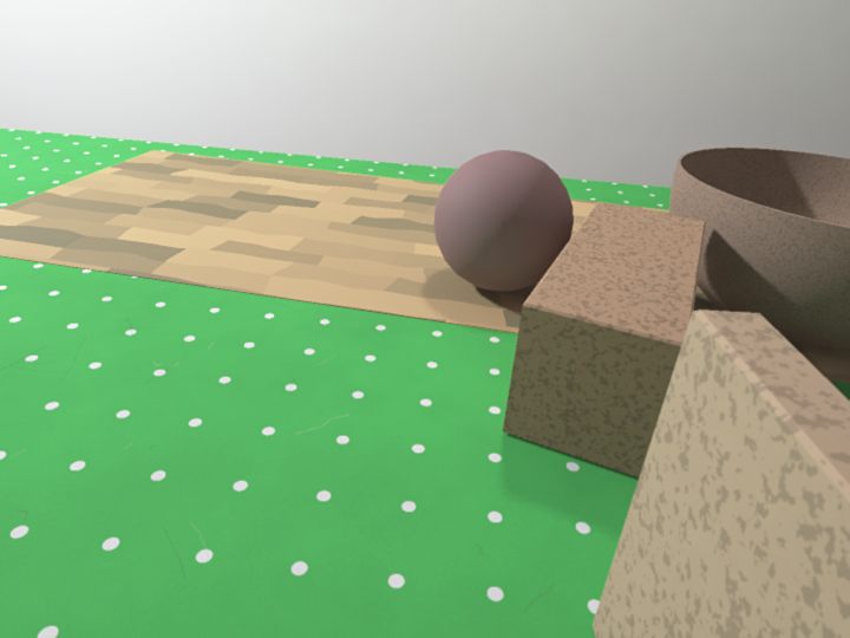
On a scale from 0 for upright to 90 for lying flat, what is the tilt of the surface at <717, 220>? 5°
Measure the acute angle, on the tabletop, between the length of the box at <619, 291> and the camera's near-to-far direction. 23°
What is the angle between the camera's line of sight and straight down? 61°
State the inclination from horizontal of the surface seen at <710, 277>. 59°
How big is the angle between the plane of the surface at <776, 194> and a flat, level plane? 75°
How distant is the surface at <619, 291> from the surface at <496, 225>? 8.0 cm
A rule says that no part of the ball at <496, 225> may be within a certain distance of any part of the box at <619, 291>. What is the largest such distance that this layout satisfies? 0.8 cm
